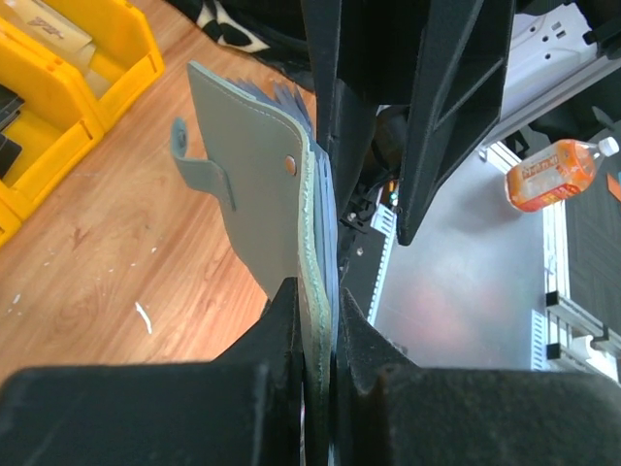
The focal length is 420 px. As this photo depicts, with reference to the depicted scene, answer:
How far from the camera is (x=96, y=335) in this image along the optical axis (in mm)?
391

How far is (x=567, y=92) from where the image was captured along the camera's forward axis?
29.25 inches

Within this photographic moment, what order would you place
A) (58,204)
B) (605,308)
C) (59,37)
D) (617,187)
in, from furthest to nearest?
(617,187) → (605,308) → (59,37) → (58,204)

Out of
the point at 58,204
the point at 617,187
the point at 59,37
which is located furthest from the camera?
the point at 617,187

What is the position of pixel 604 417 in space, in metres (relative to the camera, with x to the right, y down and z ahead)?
(0.022, 0.014, 0.031)

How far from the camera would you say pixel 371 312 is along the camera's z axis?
56.2 cm

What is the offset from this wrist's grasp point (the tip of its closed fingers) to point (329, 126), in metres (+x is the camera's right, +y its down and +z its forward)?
(0.002, -0.054, -0.014)

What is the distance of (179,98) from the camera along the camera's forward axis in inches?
20.92

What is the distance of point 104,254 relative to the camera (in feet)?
1.378

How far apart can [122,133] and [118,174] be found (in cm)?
5.2

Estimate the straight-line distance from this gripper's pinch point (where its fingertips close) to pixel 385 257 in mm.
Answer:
477

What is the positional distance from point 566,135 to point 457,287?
78.48 inches

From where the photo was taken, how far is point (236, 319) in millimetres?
465

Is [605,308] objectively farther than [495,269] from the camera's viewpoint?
Yes

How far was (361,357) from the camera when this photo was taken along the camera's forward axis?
8.1 centimetres

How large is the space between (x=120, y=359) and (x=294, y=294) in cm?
33.6

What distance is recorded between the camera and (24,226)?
393 mm

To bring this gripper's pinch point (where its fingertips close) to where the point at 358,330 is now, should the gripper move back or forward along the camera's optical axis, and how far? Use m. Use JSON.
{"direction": "back", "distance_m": 0.052}

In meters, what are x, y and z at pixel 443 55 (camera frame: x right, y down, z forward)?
(0.039, -0.052, 0.121)

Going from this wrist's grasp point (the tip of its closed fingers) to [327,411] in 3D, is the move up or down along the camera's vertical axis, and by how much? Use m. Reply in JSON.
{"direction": "down", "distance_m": 0.020}

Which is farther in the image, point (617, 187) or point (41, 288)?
point (617, 187)

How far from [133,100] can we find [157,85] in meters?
0.068

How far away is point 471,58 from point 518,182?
30.70 inches

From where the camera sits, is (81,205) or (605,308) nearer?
(81,205)

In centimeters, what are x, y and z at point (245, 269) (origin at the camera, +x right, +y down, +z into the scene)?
(-7.6, 4.3, 49.3)

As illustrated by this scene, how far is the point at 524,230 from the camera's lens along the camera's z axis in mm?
849

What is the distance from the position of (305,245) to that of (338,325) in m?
0.022
